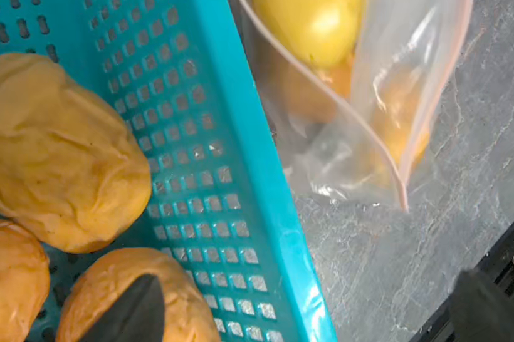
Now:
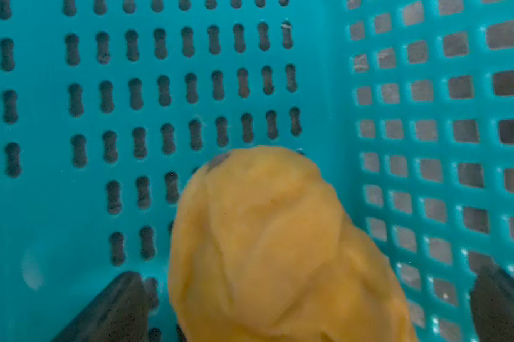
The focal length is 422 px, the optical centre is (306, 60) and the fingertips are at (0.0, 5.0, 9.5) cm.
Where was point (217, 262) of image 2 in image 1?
out of view
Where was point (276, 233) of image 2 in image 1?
[9, 85]
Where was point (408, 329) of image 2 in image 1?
[122, 132]
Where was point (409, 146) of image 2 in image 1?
[137, 53]
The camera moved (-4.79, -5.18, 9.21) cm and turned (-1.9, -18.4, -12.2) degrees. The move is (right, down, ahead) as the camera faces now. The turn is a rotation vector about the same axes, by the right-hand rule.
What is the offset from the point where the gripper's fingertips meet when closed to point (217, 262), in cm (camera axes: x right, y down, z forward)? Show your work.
In image 1: out of view, so can't triangulate
Estimated depth ~ 9.9 cm
Right of the camera ~ -2.1 cm
Down from the camera ~ 4.4 cm
From the fingertips = (right, down, depth) - fingertips = (-2.1, 4.4, 9.9) - (0.0, 5.0, 9.5) = (-2.1, -0.6, 0.4) cm
Would closing now pinch that exact spot? maybe
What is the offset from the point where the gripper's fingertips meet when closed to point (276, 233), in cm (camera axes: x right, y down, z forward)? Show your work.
In image 1: (9, 85)
Lens distortion: small
Corrected for the turn = (9, 85) rotated by (1.9, 18.4, 12.2) degrees = (181, 27)
Disparity in y = 27 - 233 = -206 px
Pixels from centre = 27 - 60 = -33 px
Depth = (focal length * move down - pixels from centre * move ahead) / disparity = (422 * (-5.18) - (-33) * 9.21) / (-206) = (-2185.96 - (-303.93)) / (-206) = -1882.03 / (-206) = 9.1 cm
Right of the camera ~ -0.6 cm
Down from the camera ~ 3.5 cm
From the fingertips = (right, down, depth) - fingertips = (-0.6, 3.5, 9.1) - (0.0, 5.0, 9.5) = (-0.6, -1.5, -0.4) cm
Would closing now pinch that exact spot? maybe
